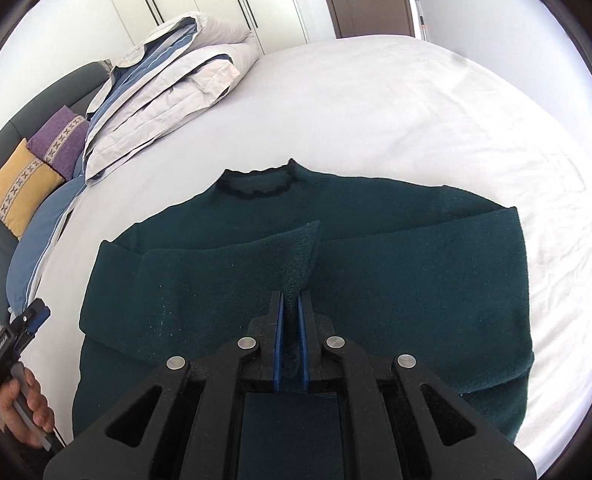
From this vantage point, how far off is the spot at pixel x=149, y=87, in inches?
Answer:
Roughly 18.9 in.
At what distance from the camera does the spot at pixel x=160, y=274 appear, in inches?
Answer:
Somewhere near 8.0 in.
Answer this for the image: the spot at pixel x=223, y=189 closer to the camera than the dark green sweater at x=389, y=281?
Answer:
no
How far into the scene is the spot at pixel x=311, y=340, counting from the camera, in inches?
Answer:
It's about 3.1 in away.
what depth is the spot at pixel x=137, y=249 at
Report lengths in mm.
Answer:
Roughly 269 mm.
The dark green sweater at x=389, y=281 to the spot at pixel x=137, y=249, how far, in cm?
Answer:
About 31.0 cm, straight-line.
